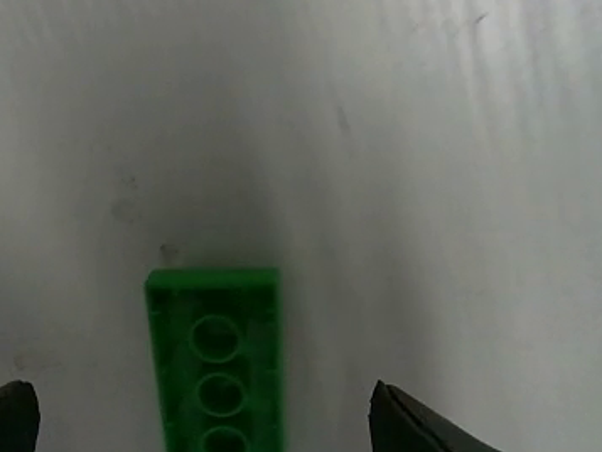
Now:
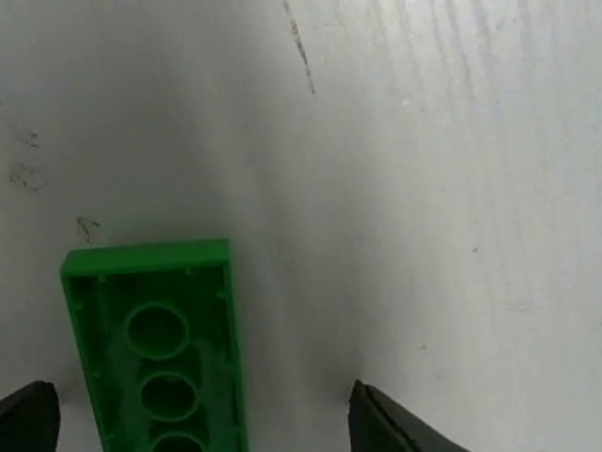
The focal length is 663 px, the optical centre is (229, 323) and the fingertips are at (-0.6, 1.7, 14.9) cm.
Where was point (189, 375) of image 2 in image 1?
[239, 378]
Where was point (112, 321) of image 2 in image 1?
[180, 328]
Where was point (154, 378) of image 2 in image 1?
[210, 378]
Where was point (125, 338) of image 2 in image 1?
[190, 342]
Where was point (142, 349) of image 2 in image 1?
[202, 353]
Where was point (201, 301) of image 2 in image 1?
[253, 315]
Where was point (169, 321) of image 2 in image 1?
[226, 331]
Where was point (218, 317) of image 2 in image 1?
[266, 331]
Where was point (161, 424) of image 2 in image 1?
[212, 418]
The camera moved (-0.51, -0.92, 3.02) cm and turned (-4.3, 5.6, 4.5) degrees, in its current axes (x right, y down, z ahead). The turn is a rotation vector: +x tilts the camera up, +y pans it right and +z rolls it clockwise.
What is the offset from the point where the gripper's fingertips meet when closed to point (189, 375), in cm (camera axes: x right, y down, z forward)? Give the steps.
Match in image 1: (239, 378)
Lens distortion: small
Without the rotation = (239, 378) rotated by (4.3, -5.6, -4.5) degrees = (177, 330)
Parallax in y = 330 - 375 = -45 px
Pixels from centre = 330 - 323 = 7 px
Depth = (focal length * move down - pixels from centre * move ahead) / parallax = (663 * (-0.92) - 7 * 3.02) / (-45) = (-609.96 - 21.14) / (-45) = -631.1 / (-45) = 14.0 cm
Right of the camera = (x - centre x) * depth / focal length = (189 - 229) * 14.0 / 663 = -0.8 cm
Down from the camera = (y - centre y) * depth / focal length = (375 - 323) * 14.0 / 663 = 1.1 cm
Offset = (right, down, depth) - fingertips = (-0.8, 1.1, 14.0) - (-0.6, 1.7, 14.9) = (-0.2, -0.6, -0.9) cm
Between the fingers? maybe
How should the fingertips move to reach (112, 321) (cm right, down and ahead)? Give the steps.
Match in image 1: (180, 328)
Lens distortion: small
Without the rotation = (180, 328) rotated by (4.3, -5.6, -4.5) degrees = (113, 284)
Parallax in y = 284 - 321 = -37 px
Pixels from centre = 284 - 323 = -39 px
Depth = (focal length * move down - pixels from centre * move ahead) / parallax = (663 * (-0.92) - (-39) * 3.02) / (-37) = (-609.96 - (-117.78)) / (-37) = -492.18 / (-37) = 13.3 cm
Right of the camera = (x - centre x) * depth / focal length = (112 - 229) * 13.3 / 663 = -2.3 cm
Down from the camera = (y - centre y) * depth / focal length = (321 - 323) * 13.3 / 663 = 0.0 cm
Offset = (right, down, depth) - fingertips = (-2.3, 0.0, 13.3) - (-0.6, 1.7, 14.9) = (-1.7, -1.7, -1.6) cm
Between the fingers? no
